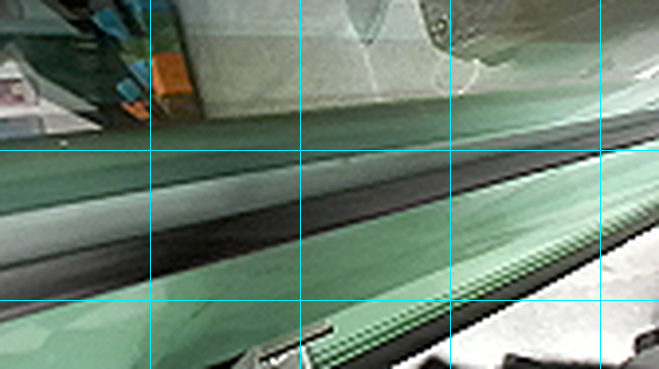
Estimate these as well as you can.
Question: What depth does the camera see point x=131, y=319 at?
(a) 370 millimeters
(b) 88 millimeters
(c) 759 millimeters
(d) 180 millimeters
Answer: d

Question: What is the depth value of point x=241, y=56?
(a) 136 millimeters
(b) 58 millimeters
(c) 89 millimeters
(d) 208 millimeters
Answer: d

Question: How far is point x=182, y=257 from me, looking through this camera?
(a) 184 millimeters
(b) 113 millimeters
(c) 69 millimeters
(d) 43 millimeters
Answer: a

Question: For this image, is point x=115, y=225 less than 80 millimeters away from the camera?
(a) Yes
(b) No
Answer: b

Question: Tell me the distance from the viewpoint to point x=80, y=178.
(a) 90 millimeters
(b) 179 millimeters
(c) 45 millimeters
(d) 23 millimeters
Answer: b

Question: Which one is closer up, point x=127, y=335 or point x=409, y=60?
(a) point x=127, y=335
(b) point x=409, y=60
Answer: a

